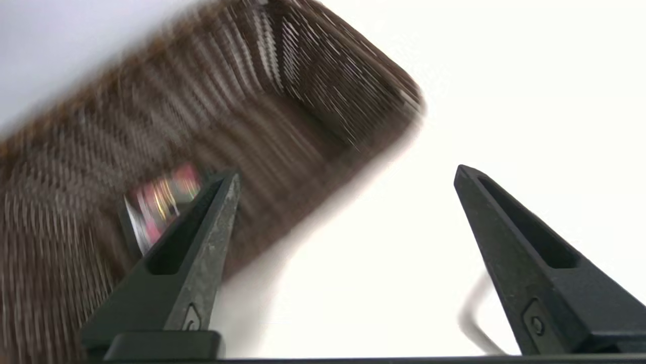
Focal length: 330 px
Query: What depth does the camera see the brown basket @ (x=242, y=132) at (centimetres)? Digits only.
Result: 34.2
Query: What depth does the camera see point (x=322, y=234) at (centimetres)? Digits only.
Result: 30.7
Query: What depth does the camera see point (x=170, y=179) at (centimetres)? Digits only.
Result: 32.8
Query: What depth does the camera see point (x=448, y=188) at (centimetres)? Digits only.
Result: 31.5
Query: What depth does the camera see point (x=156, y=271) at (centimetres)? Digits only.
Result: 7.6
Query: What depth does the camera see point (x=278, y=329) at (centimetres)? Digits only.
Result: 28.3
